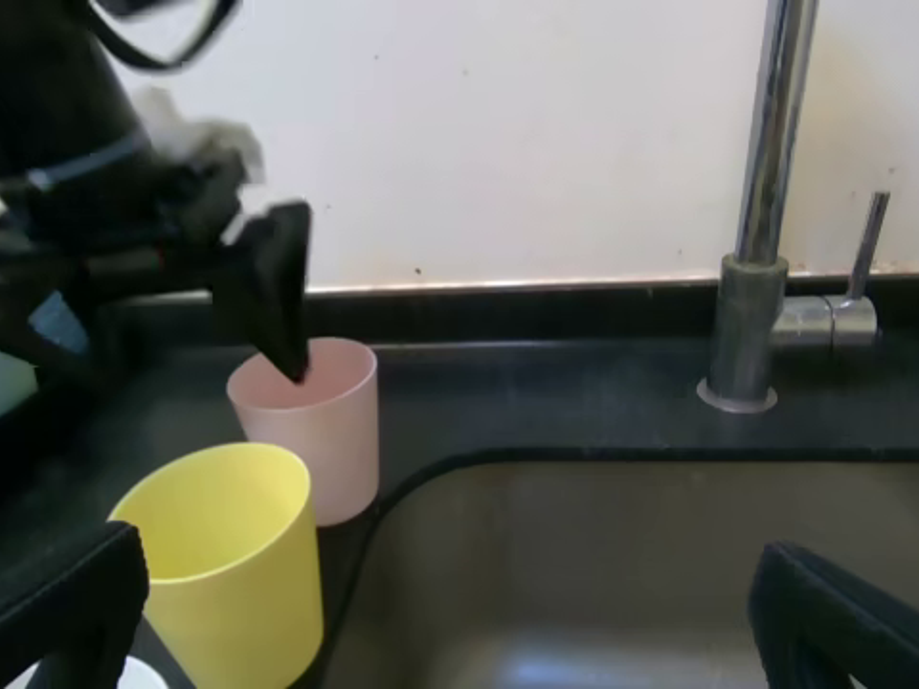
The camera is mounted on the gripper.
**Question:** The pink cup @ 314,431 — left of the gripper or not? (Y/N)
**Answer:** Y

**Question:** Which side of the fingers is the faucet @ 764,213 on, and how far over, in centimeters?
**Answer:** Right by 16.8 centimeters

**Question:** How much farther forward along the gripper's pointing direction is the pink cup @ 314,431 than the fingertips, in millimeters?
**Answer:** 168 millimeters

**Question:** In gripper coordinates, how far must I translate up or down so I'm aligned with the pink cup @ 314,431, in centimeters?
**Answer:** Down by 10.0 centimeters

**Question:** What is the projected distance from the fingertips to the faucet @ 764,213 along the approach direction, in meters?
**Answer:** 0.272 meters

